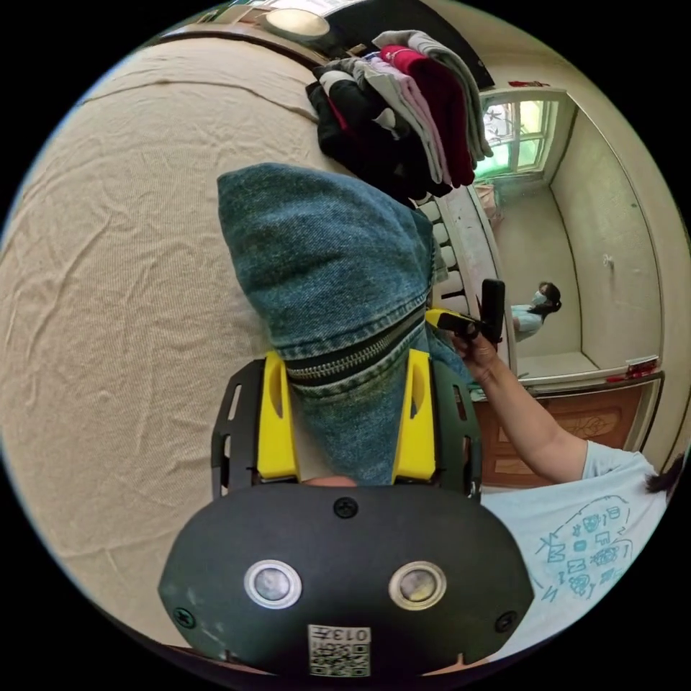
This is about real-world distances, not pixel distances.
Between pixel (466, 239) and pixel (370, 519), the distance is 54.5 inches.
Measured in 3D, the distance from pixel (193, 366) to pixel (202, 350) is 0.6 inches.
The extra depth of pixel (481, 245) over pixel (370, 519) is 35.7 inches.
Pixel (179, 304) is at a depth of 5.0 inches.
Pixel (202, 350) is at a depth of 5.5 inches.
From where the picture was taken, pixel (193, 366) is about 5.3 inches away.
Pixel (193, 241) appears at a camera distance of 5.3 inches.
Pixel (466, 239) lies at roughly 39.1 inches from the camera.
